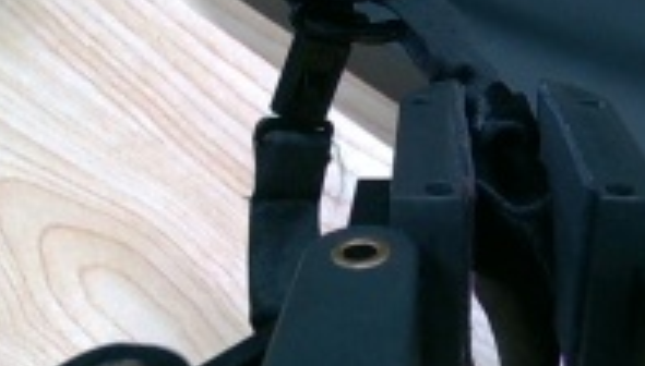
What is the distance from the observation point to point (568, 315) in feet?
0.26

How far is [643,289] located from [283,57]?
0.665ft

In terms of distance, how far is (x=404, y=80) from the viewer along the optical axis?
0.749 ft

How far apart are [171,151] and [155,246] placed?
1.37 inches

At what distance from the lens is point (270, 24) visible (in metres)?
0.27

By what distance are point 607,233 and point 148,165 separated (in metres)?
0.19

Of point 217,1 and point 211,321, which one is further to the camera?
point 217,1

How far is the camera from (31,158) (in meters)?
0.26

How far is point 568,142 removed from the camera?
0.276 feet

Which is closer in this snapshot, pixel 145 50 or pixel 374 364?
pixel 374 364

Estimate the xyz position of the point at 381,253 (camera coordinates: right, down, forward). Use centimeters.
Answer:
(0.6, 0.7, 7.3)

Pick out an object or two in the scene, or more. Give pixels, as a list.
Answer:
- black strap (329, 73)

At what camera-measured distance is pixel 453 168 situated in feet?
0.27

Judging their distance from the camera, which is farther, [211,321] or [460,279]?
[211,321]

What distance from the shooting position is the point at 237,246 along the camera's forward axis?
22.3 cm

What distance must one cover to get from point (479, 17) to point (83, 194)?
0.15 m

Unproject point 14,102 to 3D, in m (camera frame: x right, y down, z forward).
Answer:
(-0.108, -0.030, 0.273)

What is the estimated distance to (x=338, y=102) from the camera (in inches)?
9.64
